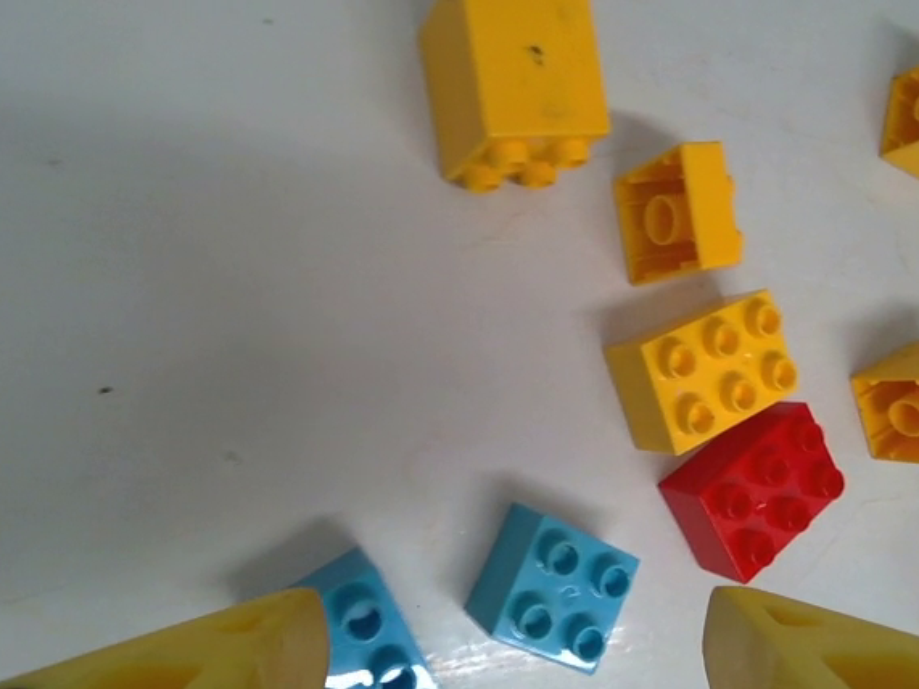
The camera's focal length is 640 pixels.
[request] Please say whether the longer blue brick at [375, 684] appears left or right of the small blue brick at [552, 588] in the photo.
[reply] left
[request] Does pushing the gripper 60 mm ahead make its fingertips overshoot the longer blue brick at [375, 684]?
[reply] yes
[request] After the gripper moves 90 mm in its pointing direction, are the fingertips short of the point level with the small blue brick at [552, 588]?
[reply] no
